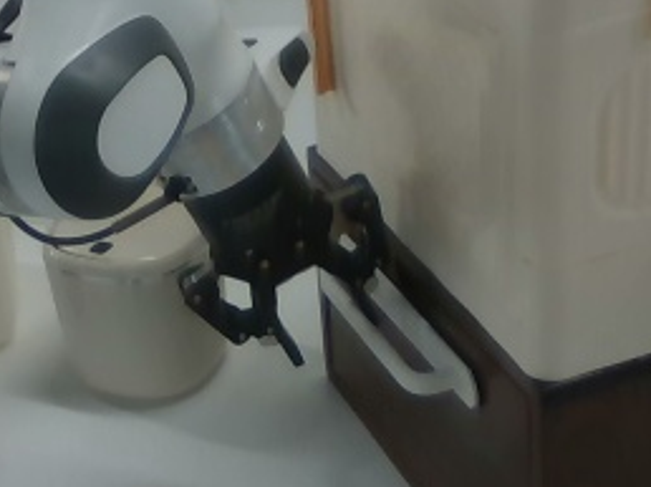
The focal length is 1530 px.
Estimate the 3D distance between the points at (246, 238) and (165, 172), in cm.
6.9
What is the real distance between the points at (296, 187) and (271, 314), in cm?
10.4
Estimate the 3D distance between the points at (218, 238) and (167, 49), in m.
0.16
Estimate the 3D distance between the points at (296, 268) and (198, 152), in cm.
13.9
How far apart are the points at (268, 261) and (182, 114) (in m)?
0.17
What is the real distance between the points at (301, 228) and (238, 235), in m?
0.05
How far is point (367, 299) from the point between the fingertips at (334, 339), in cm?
4.1
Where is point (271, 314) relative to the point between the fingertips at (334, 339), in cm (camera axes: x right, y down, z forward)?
-4.5, -1.7, -4.1
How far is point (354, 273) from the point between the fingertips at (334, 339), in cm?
6.4
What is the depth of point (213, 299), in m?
0.97
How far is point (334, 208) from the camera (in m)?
0.96
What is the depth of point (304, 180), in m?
0.93
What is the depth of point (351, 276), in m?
0.99
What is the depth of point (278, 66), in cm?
90.2
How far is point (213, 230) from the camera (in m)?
0.93
